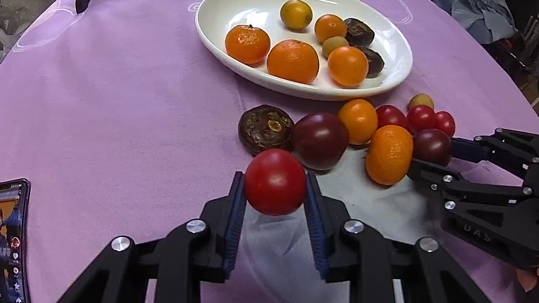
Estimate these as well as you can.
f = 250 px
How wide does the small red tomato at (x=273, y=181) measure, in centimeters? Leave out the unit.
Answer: 2.7
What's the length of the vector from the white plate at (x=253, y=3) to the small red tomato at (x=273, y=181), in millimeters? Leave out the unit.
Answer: 286
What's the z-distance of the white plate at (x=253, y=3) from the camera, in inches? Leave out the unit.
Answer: 12.6
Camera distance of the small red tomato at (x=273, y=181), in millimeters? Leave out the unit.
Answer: 101
